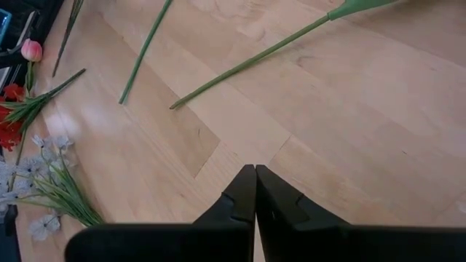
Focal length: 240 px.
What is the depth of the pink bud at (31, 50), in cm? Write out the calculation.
Real size ≈ 4.4 cm
Edge pixels: (29, 60), (35, 41)
Size in pixels = √((35 − 29)² + (60 − 41)²) = 20 px
Distance = focal length × real size ÷ size in pixels = 240 × 4.4 ÷ 20 = 52.8 cm
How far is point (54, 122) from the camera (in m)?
0.439
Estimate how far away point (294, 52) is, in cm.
20.1
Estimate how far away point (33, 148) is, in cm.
47.7
